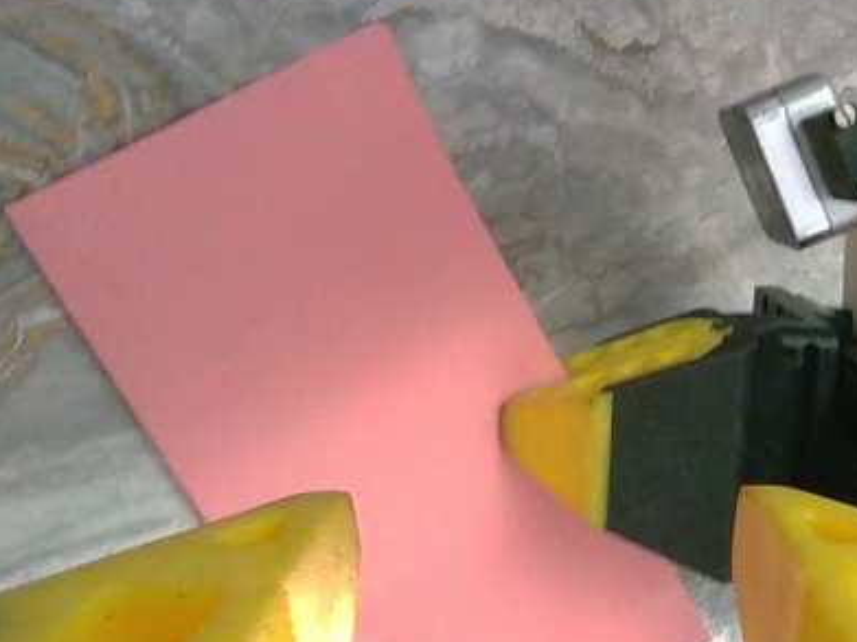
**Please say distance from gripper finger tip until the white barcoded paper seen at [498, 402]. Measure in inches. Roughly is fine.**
I can't answer that: there isn't a white barcoded paper in the photo.

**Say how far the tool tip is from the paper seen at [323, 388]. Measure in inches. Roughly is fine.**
5 inches

